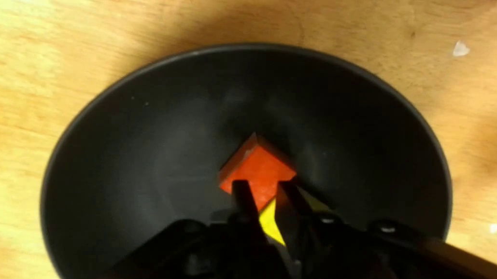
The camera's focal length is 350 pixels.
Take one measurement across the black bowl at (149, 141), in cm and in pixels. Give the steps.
Actual span ≈ 15.8 cm
Edge pixels: (43, 182), (429, 127)
Apparent span = √((429 − 43)² + (182 − 127)²) = 390 px
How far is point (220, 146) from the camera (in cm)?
19.3
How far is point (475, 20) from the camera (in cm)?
16.4
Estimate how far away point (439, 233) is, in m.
0.154
